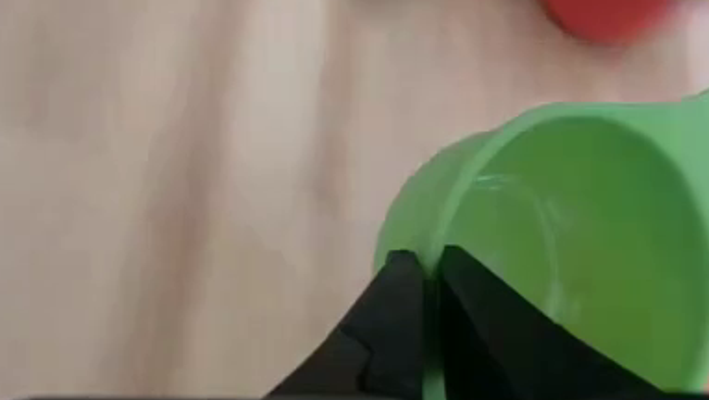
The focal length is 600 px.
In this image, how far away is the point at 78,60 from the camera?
23.8 centimetres

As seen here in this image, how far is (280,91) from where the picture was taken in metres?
0.256

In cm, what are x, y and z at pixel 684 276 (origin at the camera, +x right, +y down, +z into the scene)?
(7.1, 1.6, 12.9)

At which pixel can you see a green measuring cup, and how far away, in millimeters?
(597,262), 143 millimeters

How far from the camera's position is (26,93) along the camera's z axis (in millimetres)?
229

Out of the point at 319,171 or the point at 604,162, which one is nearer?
the point at 604,162

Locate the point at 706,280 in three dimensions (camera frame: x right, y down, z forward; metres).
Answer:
(0.074, 0.017, 0.126)

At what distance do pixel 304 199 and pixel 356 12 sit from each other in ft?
0.315

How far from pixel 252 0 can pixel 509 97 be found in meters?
0.128

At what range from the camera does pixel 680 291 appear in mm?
130

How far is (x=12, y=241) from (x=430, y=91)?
180 mm

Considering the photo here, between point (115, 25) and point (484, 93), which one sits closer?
point (115, 25)

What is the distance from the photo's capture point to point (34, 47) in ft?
0.772

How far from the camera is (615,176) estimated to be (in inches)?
5.26

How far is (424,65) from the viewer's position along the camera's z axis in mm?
279

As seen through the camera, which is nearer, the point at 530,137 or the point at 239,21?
the point at 530,137

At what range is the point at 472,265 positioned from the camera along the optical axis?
9.7cm

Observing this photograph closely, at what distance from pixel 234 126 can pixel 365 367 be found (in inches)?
7.60
